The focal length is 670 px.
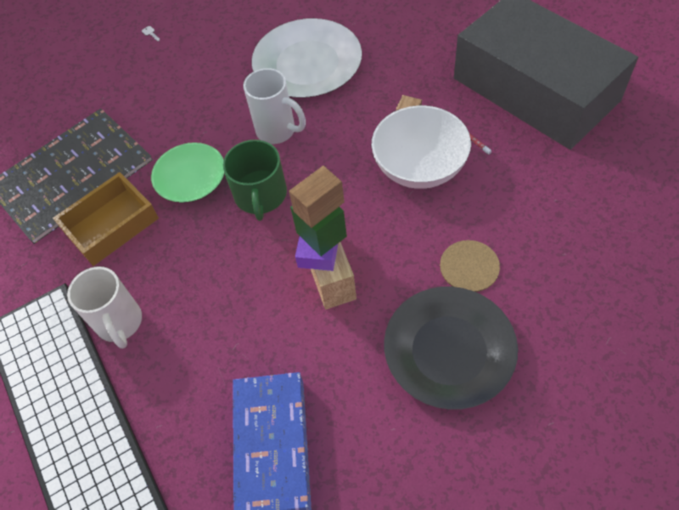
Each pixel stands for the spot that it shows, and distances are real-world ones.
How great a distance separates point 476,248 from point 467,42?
1.161 feet

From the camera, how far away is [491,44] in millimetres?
1096

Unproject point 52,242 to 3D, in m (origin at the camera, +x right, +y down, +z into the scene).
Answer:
(-0.461, -0.020, 1.080)

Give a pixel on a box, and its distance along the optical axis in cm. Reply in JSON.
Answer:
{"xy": [542, 69], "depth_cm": 105.9}

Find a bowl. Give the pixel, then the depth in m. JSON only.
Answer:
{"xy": [187, 172], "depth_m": 1.129}

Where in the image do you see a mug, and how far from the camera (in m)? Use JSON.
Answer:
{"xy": [111, 314], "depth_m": 0.921}

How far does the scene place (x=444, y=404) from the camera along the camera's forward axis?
87.6 cm

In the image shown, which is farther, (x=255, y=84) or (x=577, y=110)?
(x=255, y=84)

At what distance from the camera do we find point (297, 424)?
857mm

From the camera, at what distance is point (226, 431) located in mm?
899

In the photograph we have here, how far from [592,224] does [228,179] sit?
55.7cm

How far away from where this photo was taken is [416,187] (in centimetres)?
103.8

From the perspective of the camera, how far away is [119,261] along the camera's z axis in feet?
3.451

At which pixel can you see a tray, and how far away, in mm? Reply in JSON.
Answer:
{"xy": [106, 218], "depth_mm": 1093}

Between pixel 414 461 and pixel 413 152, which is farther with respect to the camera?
pixel 413 152

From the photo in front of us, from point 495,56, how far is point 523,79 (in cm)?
5.9

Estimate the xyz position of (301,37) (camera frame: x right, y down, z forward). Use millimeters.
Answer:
(-71, -410, 1273)

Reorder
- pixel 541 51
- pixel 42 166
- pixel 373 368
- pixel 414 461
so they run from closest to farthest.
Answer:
pixel 414 461
pixel 373 368
pixel 541 51
pixel 42 166

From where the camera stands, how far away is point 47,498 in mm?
858

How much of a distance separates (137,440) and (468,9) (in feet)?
3.164

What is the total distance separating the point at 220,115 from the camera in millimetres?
1195
